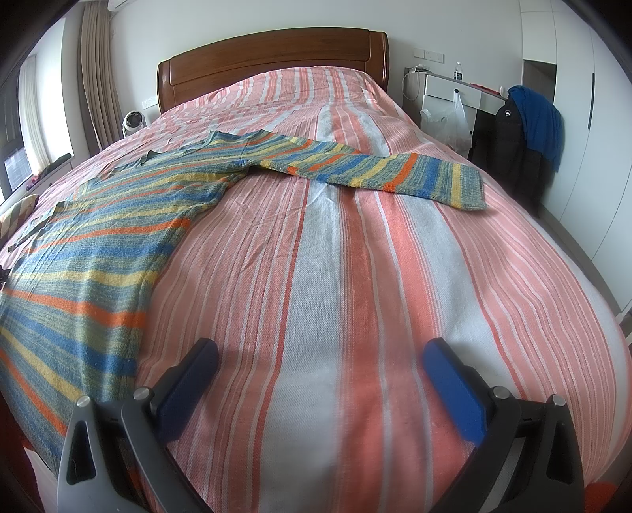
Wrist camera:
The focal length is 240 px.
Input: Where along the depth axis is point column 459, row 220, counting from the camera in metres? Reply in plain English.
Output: Roughly 0.157 m.
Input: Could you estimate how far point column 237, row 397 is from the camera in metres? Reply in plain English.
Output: Looks like 0.079 m.
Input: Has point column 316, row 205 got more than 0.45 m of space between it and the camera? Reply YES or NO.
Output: NO.
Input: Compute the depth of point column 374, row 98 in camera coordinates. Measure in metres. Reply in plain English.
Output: Roughly 1.009 m from the viewpoint.
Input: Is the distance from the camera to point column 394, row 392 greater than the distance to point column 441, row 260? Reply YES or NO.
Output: NO.
